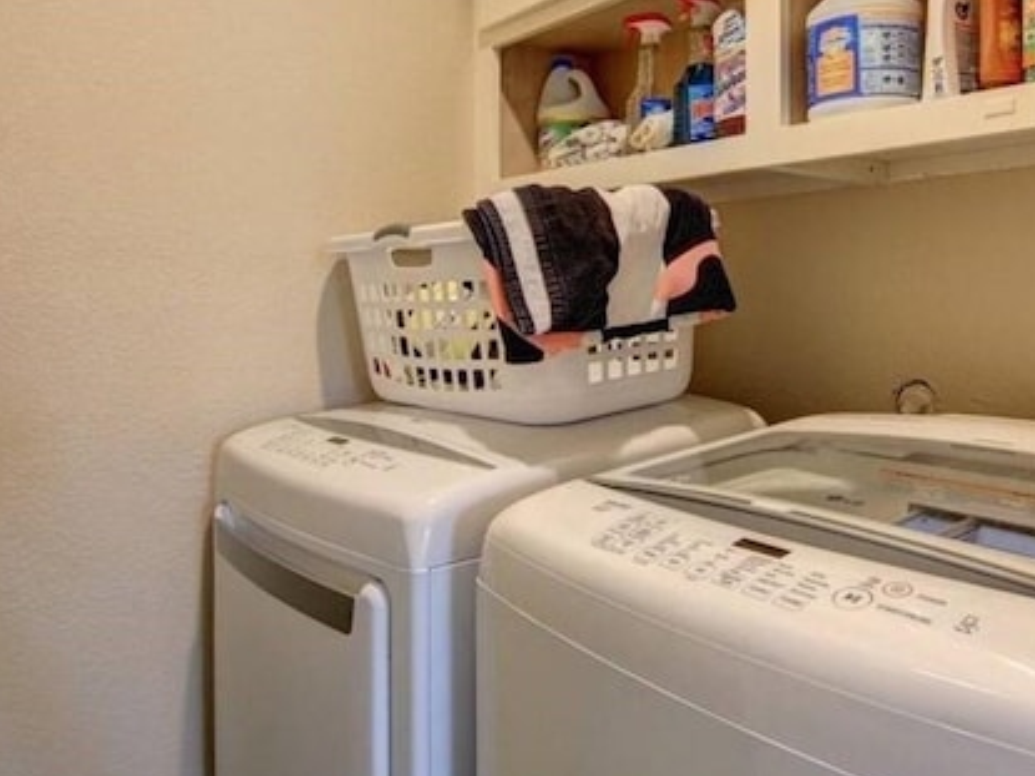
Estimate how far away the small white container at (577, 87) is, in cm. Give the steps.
Opposite edges: (536, 110), (609, 110)
Actual span ≈ 15.1 cm
Span in the image = 609 - 536 = 73 px
Focal length ≈ 880 px
Depth = focal length × actual span / span in the image = 880 × 15.1 / 73 = 182.0 cm
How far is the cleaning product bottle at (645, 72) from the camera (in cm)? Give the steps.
Opposite edges: (633, 14), (633, 131)
Actual span ≈ 22.0 cm
Span in the image = 131 - 14 = 117 px
Depth = focal length × actual span / span in the image = 880 × 22.0 / 117 = 165.5 cm
